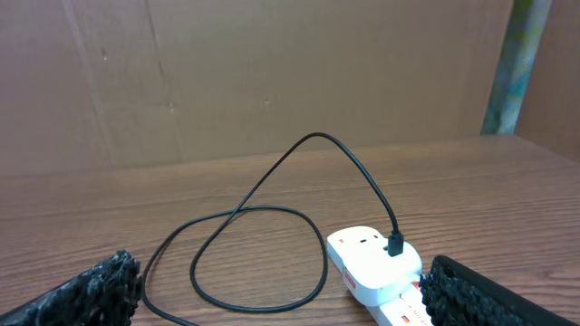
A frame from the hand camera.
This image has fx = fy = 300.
(1) Pixel (156, 99) — depth?
Solution: 582 mm
(2) Pixel (432, 67) — depth?
Solution: 601 mm
(3) Pixel (372, 283) — depth?
Solution: 254 mm
(4) Pixel (189, 147) — depth?
Solution: 627 mm
(5) Pixel (62, 88) — depth?
Solution: 560 mm
(6) Pixel (517, 71) — depth?
Solution: 622 mm
